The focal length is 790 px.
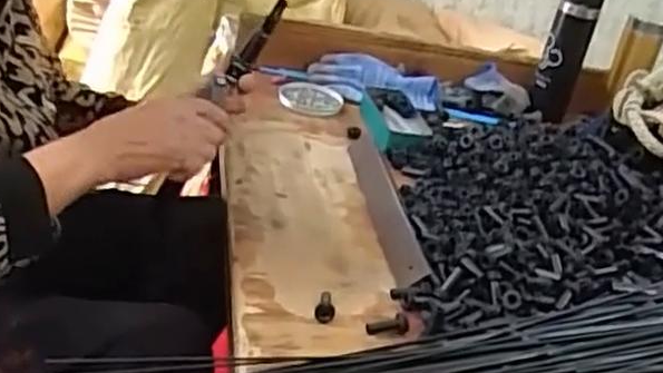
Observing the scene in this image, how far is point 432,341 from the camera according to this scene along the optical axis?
66.9cm

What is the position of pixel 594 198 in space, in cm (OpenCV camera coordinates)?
(31.1, 1.4, 91.3)

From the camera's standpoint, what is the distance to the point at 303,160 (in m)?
0.96

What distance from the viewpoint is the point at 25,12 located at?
87.6 centimetres

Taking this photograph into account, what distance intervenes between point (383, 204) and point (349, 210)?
0.129 feet

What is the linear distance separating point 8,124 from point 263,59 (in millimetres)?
481

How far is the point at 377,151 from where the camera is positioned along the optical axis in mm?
1005

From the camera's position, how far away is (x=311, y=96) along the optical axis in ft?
3.75

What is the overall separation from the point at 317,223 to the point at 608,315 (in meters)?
0.32

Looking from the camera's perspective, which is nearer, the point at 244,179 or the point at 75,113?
the point at 244,179

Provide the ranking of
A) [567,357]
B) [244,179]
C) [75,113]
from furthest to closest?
[75,113], [244,179], [567,357]

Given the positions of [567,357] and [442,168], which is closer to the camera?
[567,357]

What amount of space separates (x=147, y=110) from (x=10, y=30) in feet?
0.70

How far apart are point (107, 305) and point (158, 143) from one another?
186mm

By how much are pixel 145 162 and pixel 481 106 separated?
61.0 centimetres

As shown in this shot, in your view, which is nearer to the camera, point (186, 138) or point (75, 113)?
point (186, 138)

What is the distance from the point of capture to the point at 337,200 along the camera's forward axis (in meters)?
0.90

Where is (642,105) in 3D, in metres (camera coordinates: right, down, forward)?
(0.442, -0.115, 1.099)

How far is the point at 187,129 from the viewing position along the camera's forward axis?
2.446ft

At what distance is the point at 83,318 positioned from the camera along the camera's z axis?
778 mm

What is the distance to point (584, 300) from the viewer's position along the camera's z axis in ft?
2.46

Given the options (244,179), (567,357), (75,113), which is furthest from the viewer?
(75,113)

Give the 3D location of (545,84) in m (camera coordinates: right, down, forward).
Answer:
(0.337, -0.160, 1.225)
